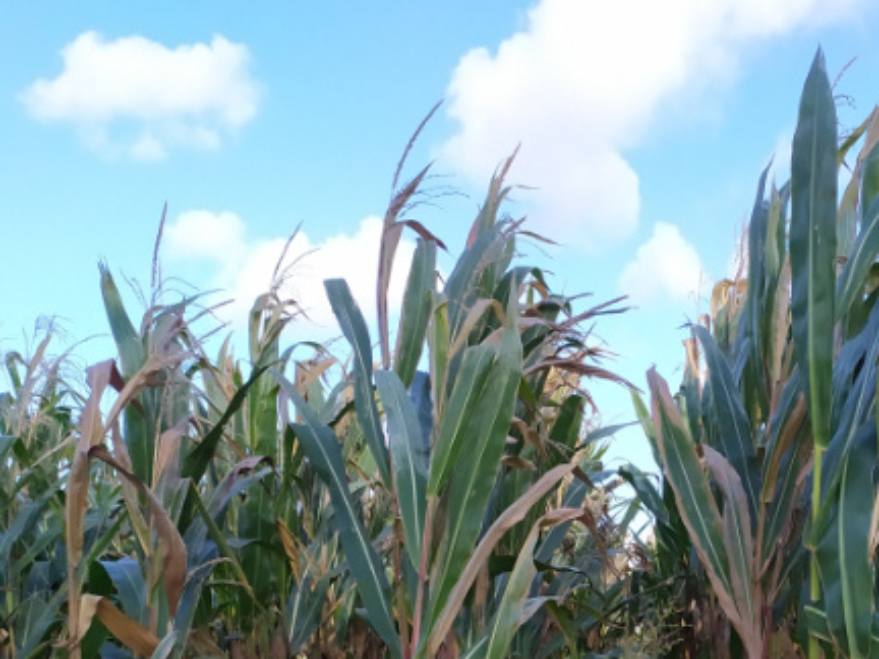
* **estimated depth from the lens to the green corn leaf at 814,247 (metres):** 2.10
